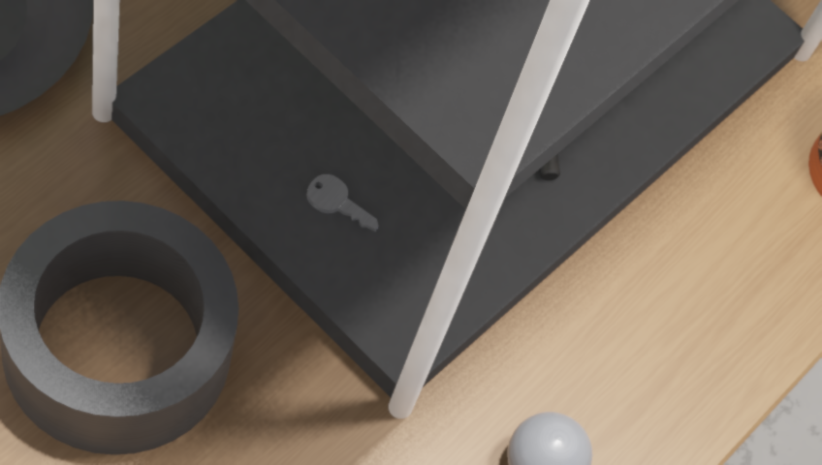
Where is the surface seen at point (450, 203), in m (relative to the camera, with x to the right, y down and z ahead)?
(0.020, -0.014, 0.912)

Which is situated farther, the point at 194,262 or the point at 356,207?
the point at 356,207

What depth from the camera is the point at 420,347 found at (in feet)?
2.63

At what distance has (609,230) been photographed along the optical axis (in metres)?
0.94

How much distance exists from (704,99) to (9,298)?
0.38 meters

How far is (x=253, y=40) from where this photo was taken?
3.078ft

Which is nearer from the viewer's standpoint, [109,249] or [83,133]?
[109,249]

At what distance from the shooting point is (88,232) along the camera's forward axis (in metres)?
0.84

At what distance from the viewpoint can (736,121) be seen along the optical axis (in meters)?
0.98

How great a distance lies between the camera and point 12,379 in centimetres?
82.8

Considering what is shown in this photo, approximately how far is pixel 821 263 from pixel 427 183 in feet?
0.70

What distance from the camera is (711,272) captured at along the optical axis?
3.079 ft

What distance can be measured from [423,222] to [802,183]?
0.21m

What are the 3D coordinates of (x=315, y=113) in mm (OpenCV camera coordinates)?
(-48, -60, 924)

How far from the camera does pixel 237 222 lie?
888mm

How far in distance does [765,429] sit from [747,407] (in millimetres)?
990

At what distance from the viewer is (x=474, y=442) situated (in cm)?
87.4

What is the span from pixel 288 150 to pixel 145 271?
9.6cm

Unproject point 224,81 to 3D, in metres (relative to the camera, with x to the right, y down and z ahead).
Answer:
(-0.094, -0.076, 0.924)

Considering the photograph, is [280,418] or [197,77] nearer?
[280,418]

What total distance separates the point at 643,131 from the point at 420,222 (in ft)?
0.44
